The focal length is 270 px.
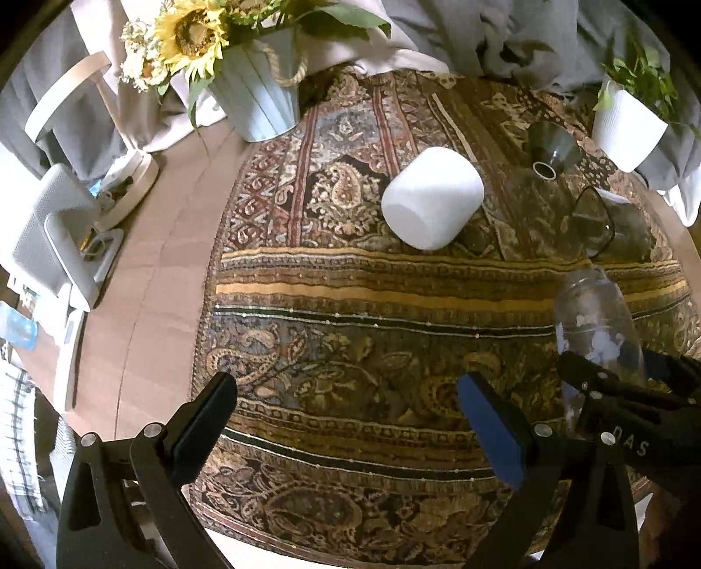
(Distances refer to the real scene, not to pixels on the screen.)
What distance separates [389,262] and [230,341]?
0.148m

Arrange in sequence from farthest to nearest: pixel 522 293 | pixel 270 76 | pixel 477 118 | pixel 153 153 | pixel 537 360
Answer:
pixel 153 153, pixel 477 118, pixel 270 76, pixel 522 293, pixel 537 360

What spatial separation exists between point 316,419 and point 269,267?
13.6cm

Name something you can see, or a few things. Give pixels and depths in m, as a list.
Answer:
- sunflower vase (259,100): 0.270 m
- white cup (432,204): 0.177 m

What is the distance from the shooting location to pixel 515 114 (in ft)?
1.014

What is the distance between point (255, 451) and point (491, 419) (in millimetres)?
166

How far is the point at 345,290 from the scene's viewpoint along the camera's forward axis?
0.702ft

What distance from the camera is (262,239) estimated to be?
0.249 m

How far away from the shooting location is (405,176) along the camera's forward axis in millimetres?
180

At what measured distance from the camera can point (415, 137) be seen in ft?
0.944

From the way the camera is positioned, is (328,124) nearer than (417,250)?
No

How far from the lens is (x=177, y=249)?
27.0 centimetres

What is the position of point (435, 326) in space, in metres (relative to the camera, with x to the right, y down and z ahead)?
(0.065, 0.021, 0.191)

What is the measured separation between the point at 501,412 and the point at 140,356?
0.307m

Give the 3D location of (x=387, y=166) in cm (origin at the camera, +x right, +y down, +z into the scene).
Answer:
(4.5, -14.5, 27.0)

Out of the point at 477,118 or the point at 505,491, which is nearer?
the point at 505,491

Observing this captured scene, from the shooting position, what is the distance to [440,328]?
0.190m

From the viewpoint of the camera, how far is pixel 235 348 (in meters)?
0.206
